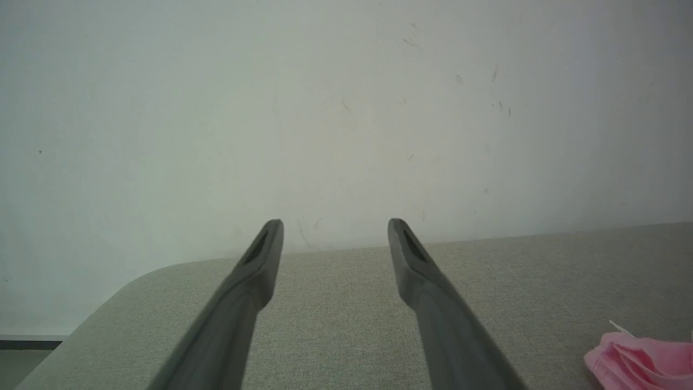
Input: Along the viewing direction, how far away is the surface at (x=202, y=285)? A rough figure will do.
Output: I'd say 40 cm.
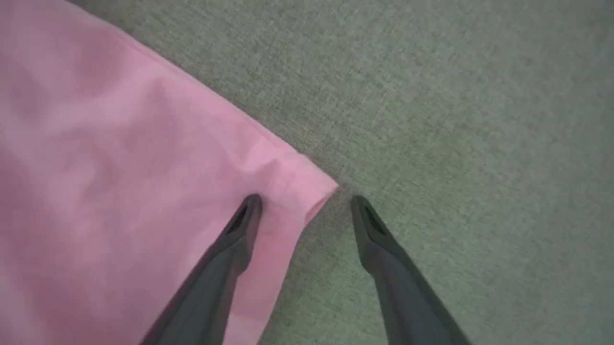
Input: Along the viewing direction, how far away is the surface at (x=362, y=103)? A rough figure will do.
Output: I'd say 10 cm.
